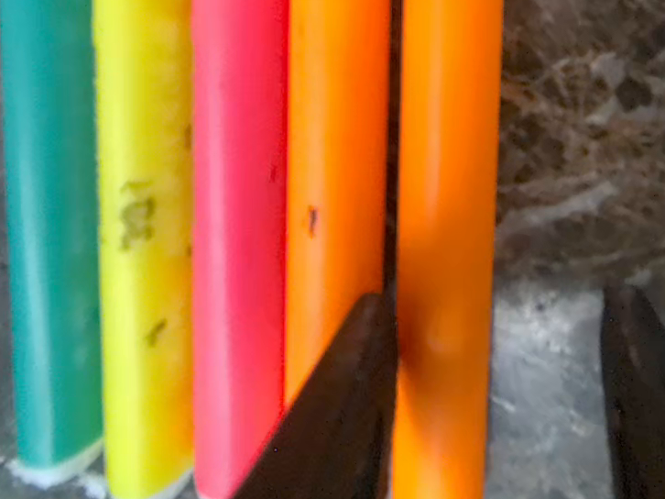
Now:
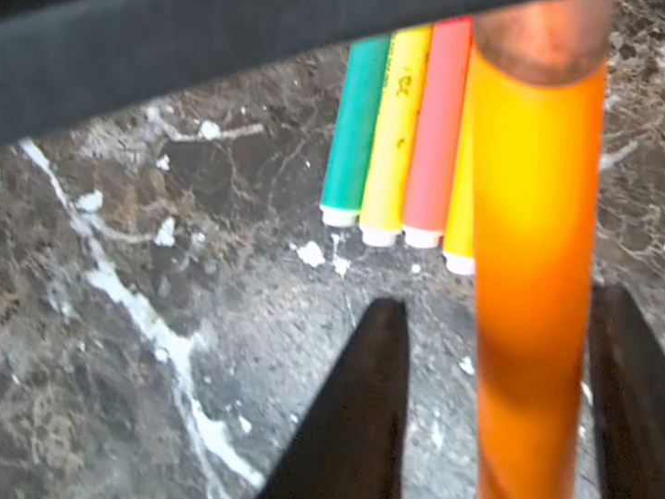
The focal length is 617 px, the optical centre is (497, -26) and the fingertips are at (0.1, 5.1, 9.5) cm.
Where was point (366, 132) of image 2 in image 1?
[83, 308]
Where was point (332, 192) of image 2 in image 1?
[33, 418]
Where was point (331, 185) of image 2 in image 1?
[27, 401]
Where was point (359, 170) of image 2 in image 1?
[80, 380]
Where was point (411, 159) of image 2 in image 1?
[185, 353]
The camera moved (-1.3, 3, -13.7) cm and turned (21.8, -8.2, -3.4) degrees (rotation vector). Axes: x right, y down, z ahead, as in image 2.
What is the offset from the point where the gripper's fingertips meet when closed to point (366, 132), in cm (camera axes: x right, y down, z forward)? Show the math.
Same point in image 1: (83, 308)
Lens distortion: small
With the camera's turn undone = (83, 308) rotated by (-21.8, 8.2, 3.4) degrees = (61, 616)
Disparity in y = 616 - 132 = 484 px
Pixels from centre = 616 - (-26) = 642 px
Depth = (focal length × move down - pixels from centre × move ahead) / disparity = (617 × 3 - 642 × (-13.7)) / 484 = (1851 - (-8795.4)) / 484 = 10646.4 / 484 = 22.0 cm
Right of the camera ≈ -4.6 cm
Down from the camera ≈ 5.2 cm
From the fingertips = (right, down, depth) - fingertips = (-4.6, 5.2, 22.0) - (0.1, 5.1, 9.5) = (-4.7, 0.1, 12.5) cm
If I closed now, would that point be between the fingertips? no
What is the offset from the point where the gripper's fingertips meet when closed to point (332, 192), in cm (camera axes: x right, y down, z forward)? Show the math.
Same point in image 1: (33, 418)
Lens distortion: small
With the camera's turn undone = (33, 418) rotated by (-21.8, 8.2, 3.4) degrees = (-46, 791)
Disparity in y = 791 - 192 = 599 px
Pixels from centre = 791 - (-26) = 817 px
Depth = (focal length × move down - pixels from centre × move ahead) / disparity = (617 × 3 - 817 × (-13.7)) / 599 = (1851 - (-11192.9)) / 599 = 13043.9 / 599 = 21.8 cm
Right of the camera ≈ -5.8 cm
Down from the camera ≈ 7.1 cm
From the fingertips = (right, down, depth) - fingertips = (-5.8, 7.1, 21.8) - (0.1, 5.1, 9.5) = (-5.9, 2.0, 12.3) cm
If I closed now, would that point be between the fingertips? no
